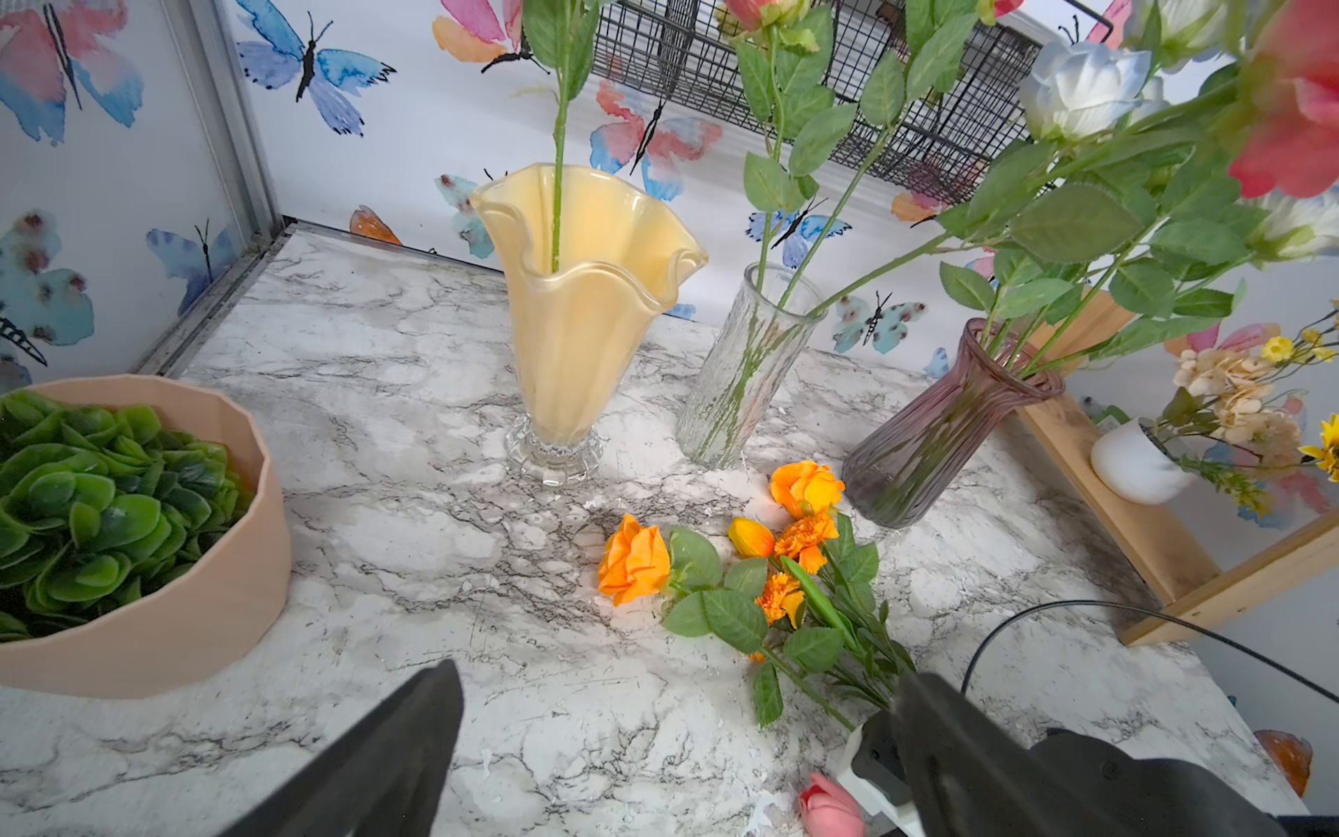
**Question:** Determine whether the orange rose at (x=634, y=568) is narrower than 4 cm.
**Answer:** No

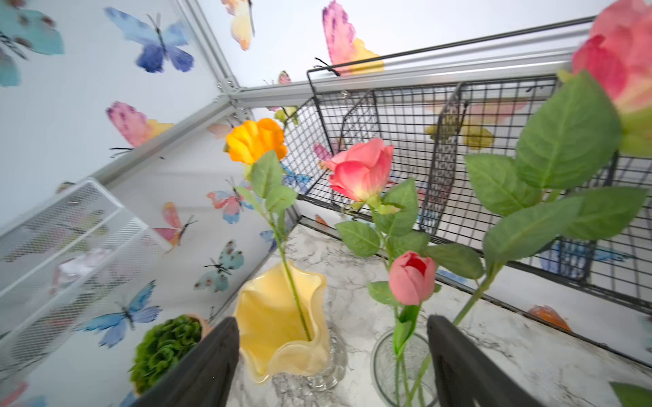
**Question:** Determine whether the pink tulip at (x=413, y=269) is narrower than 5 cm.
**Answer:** Yes

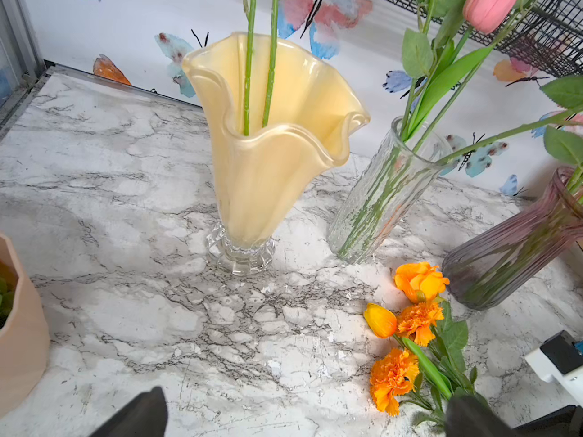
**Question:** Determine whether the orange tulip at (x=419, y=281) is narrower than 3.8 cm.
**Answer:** No

